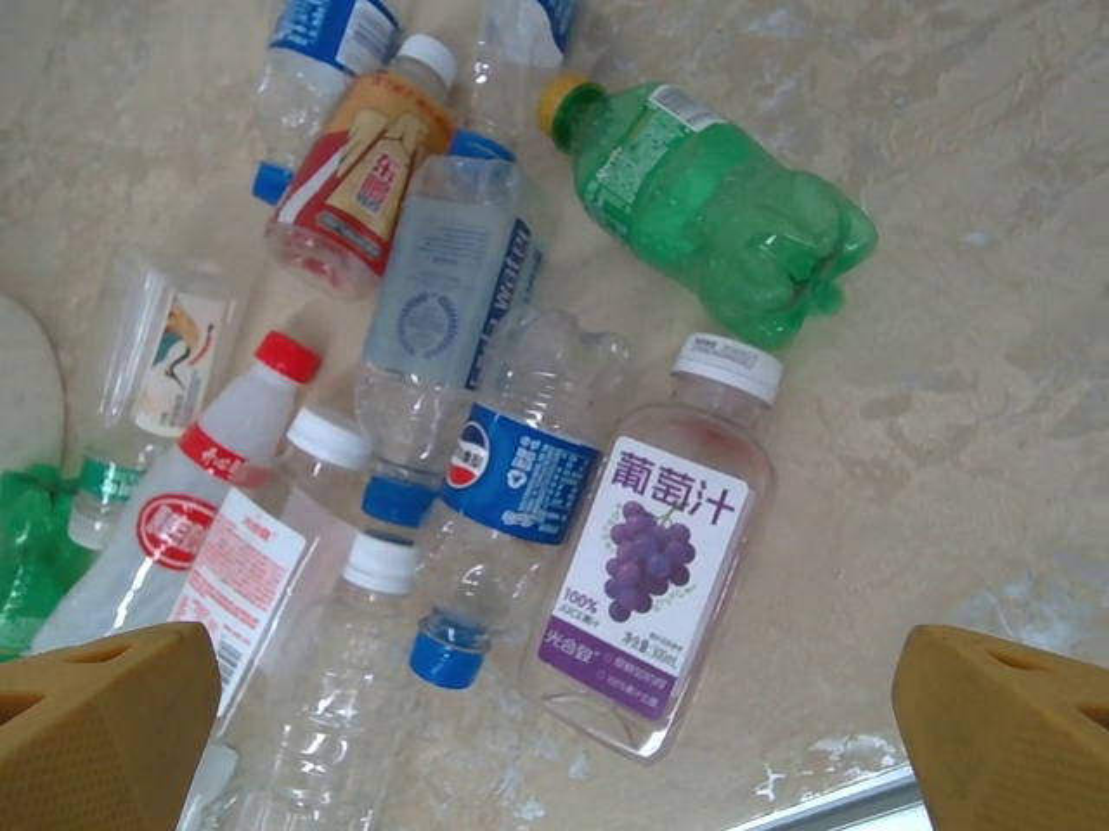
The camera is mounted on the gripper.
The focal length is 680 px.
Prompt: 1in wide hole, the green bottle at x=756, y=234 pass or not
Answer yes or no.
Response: no

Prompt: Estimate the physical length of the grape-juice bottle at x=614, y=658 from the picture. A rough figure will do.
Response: around 6in

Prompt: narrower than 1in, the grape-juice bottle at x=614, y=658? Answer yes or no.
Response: no

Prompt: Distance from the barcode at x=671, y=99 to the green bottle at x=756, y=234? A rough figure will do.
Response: around 3in

